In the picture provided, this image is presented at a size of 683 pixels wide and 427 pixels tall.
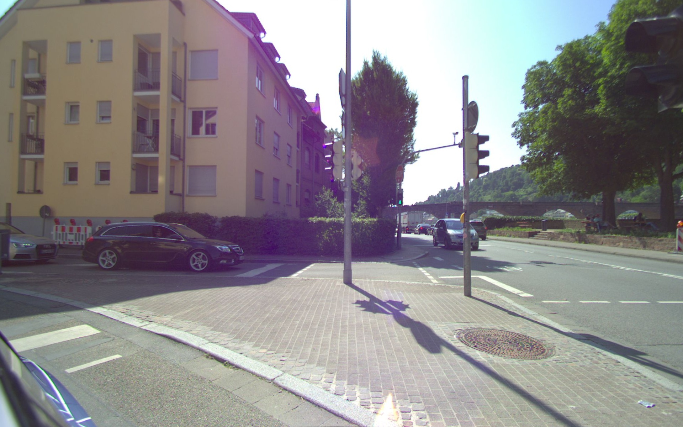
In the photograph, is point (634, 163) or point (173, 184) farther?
point (634, 163)

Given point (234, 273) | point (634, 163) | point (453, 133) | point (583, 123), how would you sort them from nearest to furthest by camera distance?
point (234, 273), point (453, 133), point (583, 123), point (634, 163)

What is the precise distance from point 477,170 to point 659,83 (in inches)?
172

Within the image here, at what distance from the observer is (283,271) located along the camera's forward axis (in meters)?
10.9

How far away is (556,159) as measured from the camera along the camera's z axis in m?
28.9

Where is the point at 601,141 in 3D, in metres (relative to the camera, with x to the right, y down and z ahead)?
(19.99, -5.19, 26.71)

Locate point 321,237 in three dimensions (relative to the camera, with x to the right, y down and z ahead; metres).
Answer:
(-0.65, 1.05, 15.07)

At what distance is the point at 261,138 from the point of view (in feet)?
64.6

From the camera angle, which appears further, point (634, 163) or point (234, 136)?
point (634, 163)

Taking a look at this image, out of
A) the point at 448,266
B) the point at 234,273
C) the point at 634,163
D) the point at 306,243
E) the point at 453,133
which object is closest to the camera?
the point at 234,273

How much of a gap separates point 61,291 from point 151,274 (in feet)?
9.30

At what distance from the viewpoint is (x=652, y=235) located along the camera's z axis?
61.8ft

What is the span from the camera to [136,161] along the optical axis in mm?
16608

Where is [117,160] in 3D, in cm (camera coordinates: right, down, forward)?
(-1002, -230, 1628)

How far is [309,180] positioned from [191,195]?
1483cm

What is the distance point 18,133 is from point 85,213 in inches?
203

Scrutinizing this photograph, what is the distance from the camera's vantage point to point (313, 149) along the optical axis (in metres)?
32.1

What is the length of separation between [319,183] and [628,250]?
23479mm

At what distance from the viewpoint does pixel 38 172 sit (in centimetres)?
1817

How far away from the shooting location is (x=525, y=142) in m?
31.6

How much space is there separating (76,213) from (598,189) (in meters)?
34.8

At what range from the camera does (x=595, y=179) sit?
2783cm

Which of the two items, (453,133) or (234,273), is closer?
(234,273)
